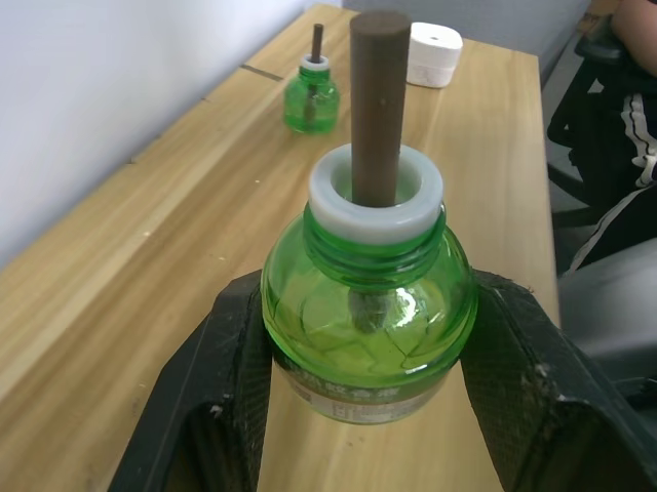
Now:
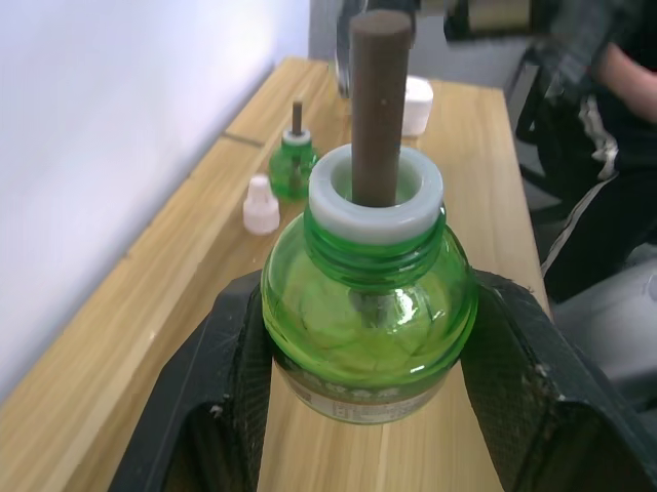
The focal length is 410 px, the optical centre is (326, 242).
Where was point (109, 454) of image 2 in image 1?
[87, 338]
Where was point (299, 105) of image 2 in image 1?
[320, 27]
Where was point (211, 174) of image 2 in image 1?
[226, 100]
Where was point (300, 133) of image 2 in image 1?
[319, 61]
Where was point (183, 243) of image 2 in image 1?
[188, 158]
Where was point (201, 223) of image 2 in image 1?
[209, 143]
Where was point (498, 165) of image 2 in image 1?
[523, 126]
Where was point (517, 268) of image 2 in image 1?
[530, 222]
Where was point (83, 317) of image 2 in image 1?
[79, 211]
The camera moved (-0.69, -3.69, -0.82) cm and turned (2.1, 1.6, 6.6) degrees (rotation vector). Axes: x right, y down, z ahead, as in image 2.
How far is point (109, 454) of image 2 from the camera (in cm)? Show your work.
Same point in image 1: (87, 338)
Lens distortion: small
Corrected for the turn = (87, 338) rotated by (-2.1, -1.6, -6.6) degrees = (83, 384)
Shift in y = 384 - 454 = -70 px
Pixels from centre = 384 - 242 = 142 px
Depth = (focal length * move down - pixels from centre * move ahead) / shift = (410 * (-3.69) - 142 * (-0.82)) / (-70) = (-1512.9 - (-116.44)) / (-70) = -1396.46 / (-70) = 19.9 cm
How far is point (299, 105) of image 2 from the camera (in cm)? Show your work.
Same point in image 1: (320, 27)
Lens distortion: small
Corrected for the turn = (320, 27) rotated by (-2.1, -1.6, -6.6) degrees = (285, 48)
Shift in y = 48 - 105 = -57 px
Pixels from centre = 48 - 242 = -194 px
Depth = (focal length * move down - pixels from centre * move ahead) / shift = (410 * (-3.69) - (-194) * (-0.82)) / (-57) = (-1512.9 - 159.08) / (-57) = -1671.98 / (-57) = 29.3 cm
